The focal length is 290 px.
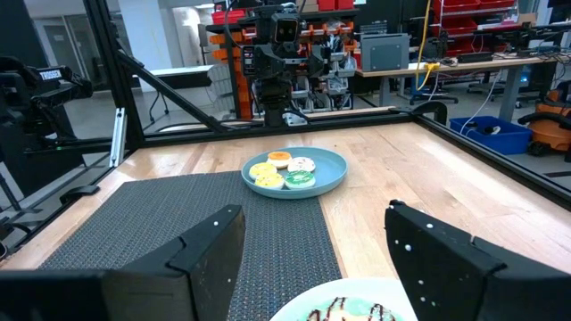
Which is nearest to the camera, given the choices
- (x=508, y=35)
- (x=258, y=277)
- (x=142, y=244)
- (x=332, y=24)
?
(x=258, y=277)

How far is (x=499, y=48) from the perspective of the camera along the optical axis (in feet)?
10.96

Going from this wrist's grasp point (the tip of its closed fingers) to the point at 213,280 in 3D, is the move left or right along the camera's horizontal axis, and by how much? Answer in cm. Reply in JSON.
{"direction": "left", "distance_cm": 2.9}

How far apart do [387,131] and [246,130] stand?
340 millimetres

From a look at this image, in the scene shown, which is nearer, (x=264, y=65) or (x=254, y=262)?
(x=254, y=262)

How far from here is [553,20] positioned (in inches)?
133.41

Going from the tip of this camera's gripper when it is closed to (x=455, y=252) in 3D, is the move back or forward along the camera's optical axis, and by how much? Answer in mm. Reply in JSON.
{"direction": "back", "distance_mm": 42}

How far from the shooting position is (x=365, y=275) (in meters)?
0.29

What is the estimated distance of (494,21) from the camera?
3.51 m

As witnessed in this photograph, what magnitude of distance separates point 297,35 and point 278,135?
0.24m

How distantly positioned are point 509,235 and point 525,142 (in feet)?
9.34

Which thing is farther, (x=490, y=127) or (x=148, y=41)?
(x=148, y=41)

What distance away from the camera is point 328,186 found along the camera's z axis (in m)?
0.44

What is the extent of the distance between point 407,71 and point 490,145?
1.02m

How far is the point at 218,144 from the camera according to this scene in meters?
0.70

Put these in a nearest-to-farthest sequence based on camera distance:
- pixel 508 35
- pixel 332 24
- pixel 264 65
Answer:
1. pixel 264 65
2. pixel 332 24
3. pixel 508 35

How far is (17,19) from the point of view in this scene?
8.730ft

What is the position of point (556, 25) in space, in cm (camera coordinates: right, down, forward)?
(298.1, -153.0, 320.8)

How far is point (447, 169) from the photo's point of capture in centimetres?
48.2

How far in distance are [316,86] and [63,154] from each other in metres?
2.02

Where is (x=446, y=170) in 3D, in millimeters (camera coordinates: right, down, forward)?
(263, 13, 479)

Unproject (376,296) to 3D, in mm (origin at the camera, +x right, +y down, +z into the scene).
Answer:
(74, 113, 244)

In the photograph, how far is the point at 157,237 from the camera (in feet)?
1.23

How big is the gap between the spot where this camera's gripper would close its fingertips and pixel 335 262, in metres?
0.22

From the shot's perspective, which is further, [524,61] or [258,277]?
[524,61]

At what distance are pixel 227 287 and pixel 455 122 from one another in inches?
127.75

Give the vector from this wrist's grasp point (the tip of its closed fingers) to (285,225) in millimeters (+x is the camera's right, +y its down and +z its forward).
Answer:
(-13, 62, 267)
